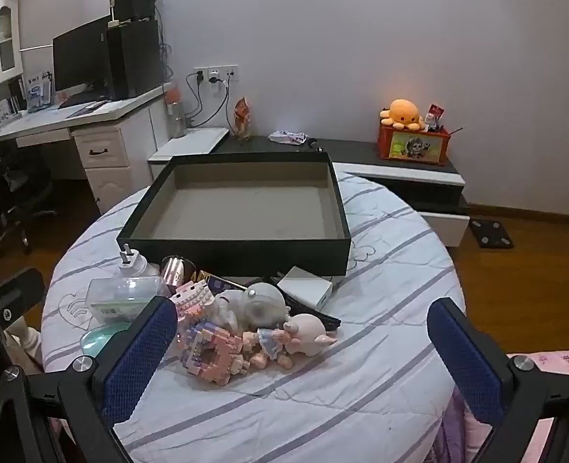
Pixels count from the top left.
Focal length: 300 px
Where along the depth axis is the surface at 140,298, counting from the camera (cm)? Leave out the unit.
25.5
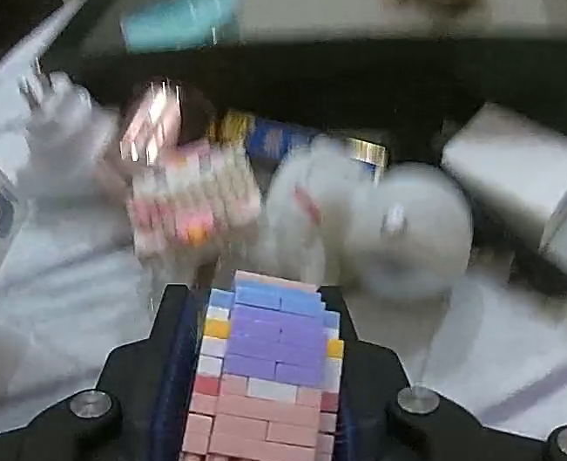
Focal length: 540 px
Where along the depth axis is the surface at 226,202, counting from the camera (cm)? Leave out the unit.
16.6
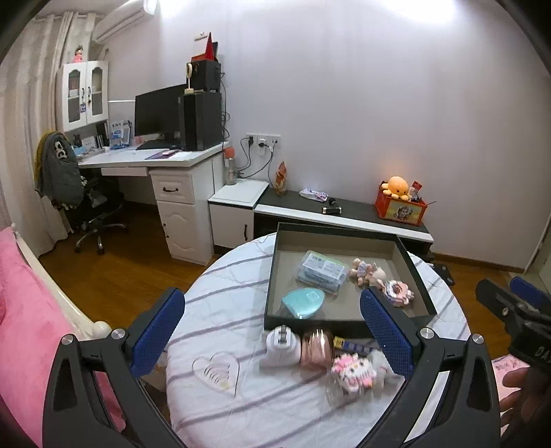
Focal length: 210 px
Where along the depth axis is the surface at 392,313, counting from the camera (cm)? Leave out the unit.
7.7
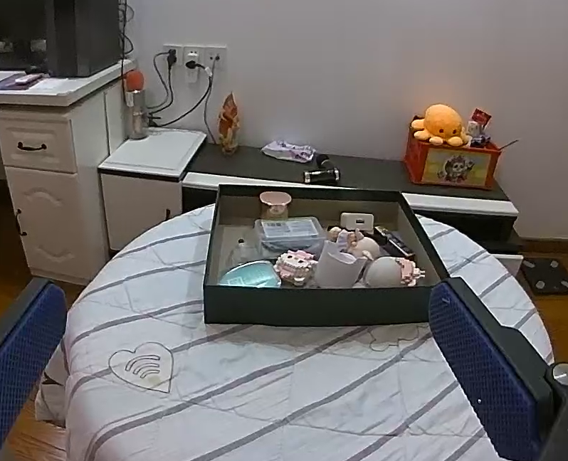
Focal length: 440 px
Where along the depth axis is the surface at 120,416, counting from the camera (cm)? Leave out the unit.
35.3
